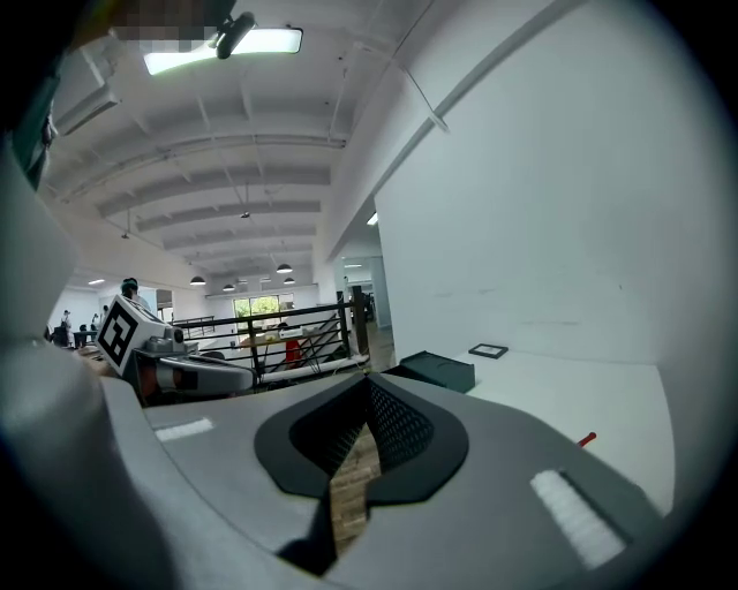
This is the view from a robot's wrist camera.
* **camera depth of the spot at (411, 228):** 126.8 centimeters
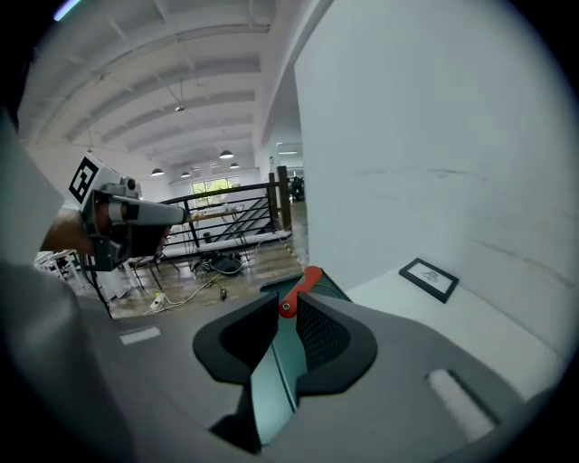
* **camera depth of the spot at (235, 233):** 235.5 centimeters
